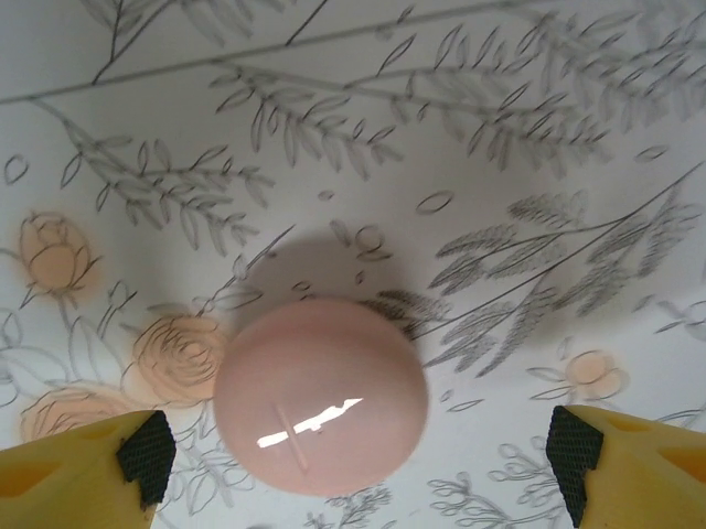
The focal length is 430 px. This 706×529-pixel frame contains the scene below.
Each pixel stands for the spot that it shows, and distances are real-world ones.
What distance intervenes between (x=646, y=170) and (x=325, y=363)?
0.268ft

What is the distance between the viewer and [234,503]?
0.128 m

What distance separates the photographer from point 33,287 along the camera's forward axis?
103mm

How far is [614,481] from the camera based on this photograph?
0.072 m

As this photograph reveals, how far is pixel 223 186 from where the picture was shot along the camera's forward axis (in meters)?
0.094

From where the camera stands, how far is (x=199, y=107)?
8.8cm

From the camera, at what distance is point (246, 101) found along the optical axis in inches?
3.47

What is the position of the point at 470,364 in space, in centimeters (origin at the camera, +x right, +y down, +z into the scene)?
(2.9, 2.6, 11.1)

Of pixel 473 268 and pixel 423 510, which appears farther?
pixel 423 510

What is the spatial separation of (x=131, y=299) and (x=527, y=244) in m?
0.095

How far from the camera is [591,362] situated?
11.1 centimetres

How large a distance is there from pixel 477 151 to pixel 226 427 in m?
0.085

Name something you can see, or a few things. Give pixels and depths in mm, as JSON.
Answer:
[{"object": "round pale-pink plastic case", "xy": [320, 395], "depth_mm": 93}]

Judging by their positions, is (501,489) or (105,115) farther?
(501,489)

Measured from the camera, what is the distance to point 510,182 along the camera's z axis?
9.4 cm

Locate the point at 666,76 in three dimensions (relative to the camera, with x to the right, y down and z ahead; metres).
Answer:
(0.063, -0.038, 0.086)

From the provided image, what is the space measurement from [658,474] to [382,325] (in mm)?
57
